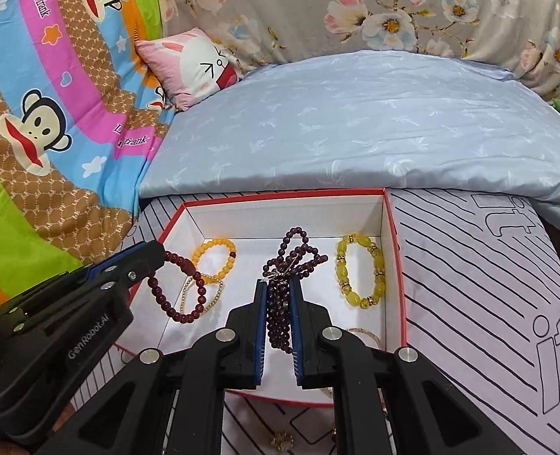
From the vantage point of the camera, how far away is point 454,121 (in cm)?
34.3

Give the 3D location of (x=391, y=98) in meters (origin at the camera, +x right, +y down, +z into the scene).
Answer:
(0.244, -0.282, 0.449)

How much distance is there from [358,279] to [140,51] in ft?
3.18

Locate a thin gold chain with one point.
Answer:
[215,298]

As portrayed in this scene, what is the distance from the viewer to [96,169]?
409 millimetres

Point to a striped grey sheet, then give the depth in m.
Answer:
[476,277], 0.185 m

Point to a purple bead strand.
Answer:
(293, 257)

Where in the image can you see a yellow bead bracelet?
[361,273]

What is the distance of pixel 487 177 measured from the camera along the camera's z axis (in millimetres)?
239

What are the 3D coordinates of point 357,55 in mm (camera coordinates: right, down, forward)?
(298, -659, 745)

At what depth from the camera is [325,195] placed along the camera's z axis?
0.769ft

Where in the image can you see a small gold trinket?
(282,440)

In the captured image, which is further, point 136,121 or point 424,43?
point 424,43

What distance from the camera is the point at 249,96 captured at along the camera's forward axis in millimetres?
657

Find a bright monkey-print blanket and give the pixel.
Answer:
[39, 118]

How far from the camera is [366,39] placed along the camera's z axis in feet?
2.37

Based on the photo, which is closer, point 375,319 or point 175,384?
point 175,384

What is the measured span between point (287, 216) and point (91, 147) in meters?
0.52

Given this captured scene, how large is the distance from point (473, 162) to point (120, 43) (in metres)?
0.93

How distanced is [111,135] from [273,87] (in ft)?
1.60

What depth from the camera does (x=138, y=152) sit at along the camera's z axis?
1.555 ft

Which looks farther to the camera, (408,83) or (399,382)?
(408,83)

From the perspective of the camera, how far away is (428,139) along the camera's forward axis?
1.025 feet
